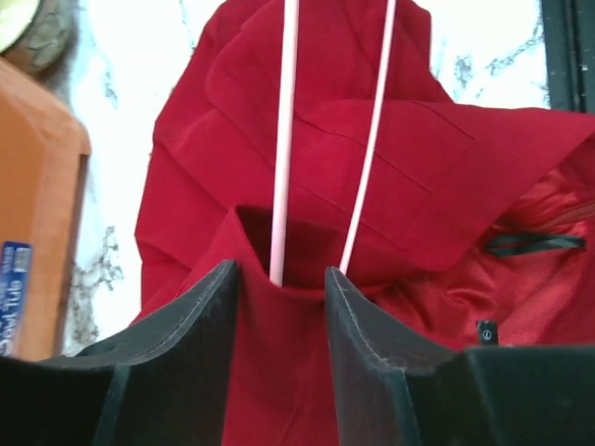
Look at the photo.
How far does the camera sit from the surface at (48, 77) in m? 0.420 meters
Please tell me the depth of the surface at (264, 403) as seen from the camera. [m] 0.161 meters
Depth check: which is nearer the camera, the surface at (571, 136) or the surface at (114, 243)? The surface at (571, 136)
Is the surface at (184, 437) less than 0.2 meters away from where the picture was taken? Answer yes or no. Yes
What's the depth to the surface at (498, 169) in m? 0.233 meters
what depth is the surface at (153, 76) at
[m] 0.393 meters
